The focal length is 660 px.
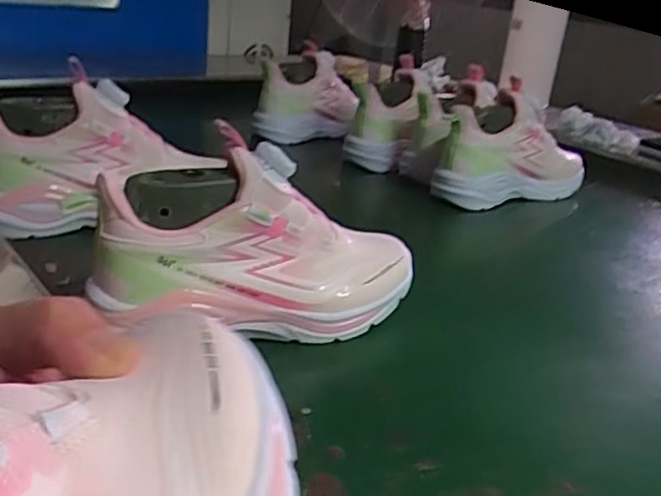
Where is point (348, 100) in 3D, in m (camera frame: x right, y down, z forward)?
(0.027, -0.224, 1.010)

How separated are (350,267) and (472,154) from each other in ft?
1.100

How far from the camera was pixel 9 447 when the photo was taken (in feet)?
0.465

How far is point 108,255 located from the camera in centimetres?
39.3

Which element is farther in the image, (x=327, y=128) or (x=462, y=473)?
(x=327, y=128)

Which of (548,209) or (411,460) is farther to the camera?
(548,209)

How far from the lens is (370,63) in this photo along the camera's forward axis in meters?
1.695

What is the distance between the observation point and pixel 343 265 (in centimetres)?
45.5

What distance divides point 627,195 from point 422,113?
0.332 m

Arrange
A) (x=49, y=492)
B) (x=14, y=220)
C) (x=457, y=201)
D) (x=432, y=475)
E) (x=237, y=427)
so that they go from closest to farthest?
(x=49, y=492)
(x=237, y=427)
(x=432, y=475)
(x=14, y=220)
(x=457, y=201)

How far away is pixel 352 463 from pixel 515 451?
0.093 meters

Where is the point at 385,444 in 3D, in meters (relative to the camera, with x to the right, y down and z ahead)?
(0.030, 0.106, 0.359)

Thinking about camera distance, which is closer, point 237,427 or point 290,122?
point 237,427

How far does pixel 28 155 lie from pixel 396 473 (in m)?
0.396

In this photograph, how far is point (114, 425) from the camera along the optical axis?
0.558 ft

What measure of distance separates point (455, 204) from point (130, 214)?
443 mm

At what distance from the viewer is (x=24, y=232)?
1.794ft

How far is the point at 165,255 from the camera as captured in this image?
39.3cm

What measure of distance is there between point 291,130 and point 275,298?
554 mm

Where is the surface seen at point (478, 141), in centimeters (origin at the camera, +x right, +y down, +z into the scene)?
(16.3, -11.7, 73.2)

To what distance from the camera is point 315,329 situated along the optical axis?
44.3cm

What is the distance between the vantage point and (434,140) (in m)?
0.788

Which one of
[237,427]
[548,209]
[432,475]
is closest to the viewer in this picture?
[237,427]
